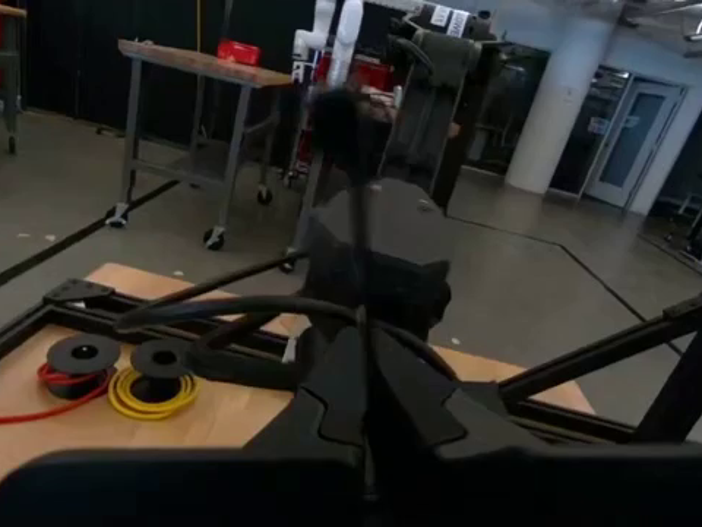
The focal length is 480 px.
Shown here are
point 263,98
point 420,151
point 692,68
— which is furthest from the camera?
point 692,68

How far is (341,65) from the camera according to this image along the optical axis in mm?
2295

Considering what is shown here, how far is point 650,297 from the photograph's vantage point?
152.71 inches

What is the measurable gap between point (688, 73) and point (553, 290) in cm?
374.7

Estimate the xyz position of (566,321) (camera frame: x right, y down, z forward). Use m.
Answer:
(1.361, 0.366, 3.055)

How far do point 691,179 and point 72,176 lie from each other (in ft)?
21.262

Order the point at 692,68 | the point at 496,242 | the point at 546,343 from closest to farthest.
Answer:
1. the point at 546,343
2. the point at 496,242
3. the point at 692,68

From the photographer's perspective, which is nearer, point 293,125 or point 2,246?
point 2,246

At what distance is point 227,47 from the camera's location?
9.525 ft

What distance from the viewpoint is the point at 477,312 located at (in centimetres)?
282.8

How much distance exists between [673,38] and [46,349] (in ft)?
21.851

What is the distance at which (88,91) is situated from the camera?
4.204m

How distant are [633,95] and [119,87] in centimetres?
556.8

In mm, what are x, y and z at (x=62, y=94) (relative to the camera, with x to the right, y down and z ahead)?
(-2666, -1560, 4215)

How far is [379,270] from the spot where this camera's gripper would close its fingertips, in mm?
93

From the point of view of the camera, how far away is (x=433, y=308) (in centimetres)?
22.7

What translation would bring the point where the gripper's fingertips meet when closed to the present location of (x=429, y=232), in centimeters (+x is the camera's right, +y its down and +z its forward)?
(3.0, -3.4, 10.1)

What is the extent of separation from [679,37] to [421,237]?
6589 mm

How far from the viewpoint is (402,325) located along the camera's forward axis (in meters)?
0.222

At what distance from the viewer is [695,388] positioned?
20.87 inches

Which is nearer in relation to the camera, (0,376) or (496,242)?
(0,376)

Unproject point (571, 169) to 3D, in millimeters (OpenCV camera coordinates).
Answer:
(2719, -1168, 5997)

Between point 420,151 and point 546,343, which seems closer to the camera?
point 420,151

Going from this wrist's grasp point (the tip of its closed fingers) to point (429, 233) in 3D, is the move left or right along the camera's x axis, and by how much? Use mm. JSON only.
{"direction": "right", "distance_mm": 30}

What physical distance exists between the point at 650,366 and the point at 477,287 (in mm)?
1048

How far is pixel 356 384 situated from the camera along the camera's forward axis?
7.7 centimetres

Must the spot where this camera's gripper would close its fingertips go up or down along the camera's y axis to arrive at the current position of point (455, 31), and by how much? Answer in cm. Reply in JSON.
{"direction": "up", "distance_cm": 21.7}
